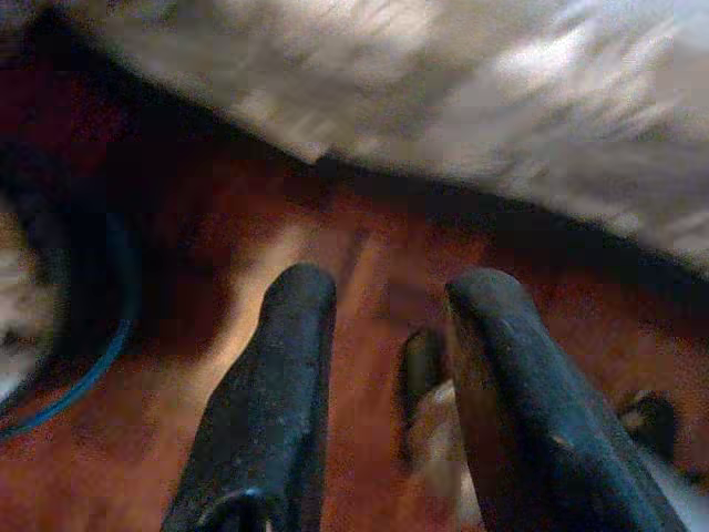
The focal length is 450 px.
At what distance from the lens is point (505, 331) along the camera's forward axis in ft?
0.237

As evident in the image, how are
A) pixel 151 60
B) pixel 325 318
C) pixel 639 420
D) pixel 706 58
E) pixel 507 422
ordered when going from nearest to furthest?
pixel 507 422 < pixel 325 318 < pixel 706 58 < pixel 151 60 < pixel 639 420

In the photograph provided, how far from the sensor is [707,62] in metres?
0.268

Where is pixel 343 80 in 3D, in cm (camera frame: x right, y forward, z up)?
(-1.0, 32.4, 13.5)

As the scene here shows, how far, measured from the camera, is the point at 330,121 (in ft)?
1.262

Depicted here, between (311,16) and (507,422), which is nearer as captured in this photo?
(507,422)

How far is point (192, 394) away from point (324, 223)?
12.61 inches

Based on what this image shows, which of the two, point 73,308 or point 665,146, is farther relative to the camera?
point 73,308

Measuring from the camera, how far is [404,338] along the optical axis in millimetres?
652

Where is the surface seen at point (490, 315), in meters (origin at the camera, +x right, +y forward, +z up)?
(0.023, 0.078, -0.009)

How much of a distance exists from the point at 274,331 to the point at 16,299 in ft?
1.981

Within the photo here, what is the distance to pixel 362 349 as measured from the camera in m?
0.653

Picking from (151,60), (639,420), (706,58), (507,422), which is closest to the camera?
(507,422)

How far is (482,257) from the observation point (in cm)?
65.5

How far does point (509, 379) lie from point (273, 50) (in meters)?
0.318

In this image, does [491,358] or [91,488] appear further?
[91,488]

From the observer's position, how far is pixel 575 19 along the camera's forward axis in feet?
0.891

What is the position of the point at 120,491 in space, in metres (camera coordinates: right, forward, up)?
(-0.346, 0.640, -0.330)

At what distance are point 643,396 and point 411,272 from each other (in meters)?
0.375

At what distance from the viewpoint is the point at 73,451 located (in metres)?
0.649

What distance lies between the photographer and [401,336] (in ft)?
2.141

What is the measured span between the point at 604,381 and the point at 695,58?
0.493 meters

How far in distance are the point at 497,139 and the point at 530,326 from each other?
28.5 cm
